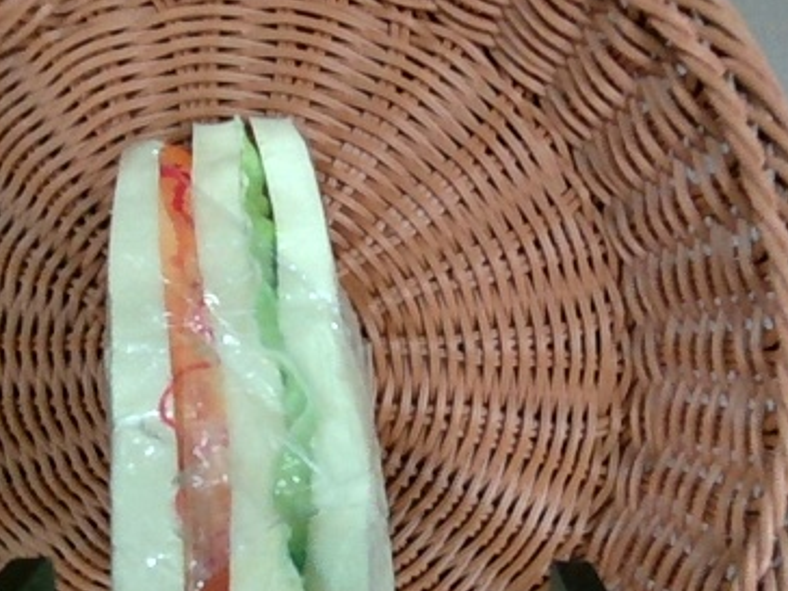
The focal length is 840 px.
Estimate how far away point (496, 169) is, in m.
0.227
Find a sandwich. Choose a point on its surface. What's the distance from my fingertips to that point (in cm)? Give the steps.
Where the fingertips would meet: at (309, 579), depth ≈ 16.3 cm
Sandwich: at (252, 581), depth ≈ 14.2 cm
Forward = object depth − fingertip depth = 14.2 − 16.3 = -2.1 cm
Right of the fingertips ≈ -0.8 cm
Down from the fingertips ≈ -0.7 cm
Straight-line distance = √(forward² + right² + down²) = √((-2.1)² + (-0.8)² + (-0.7)²) = 2.4 cm
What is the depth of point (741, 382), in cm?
20.0
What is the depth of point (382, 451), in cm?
23.7
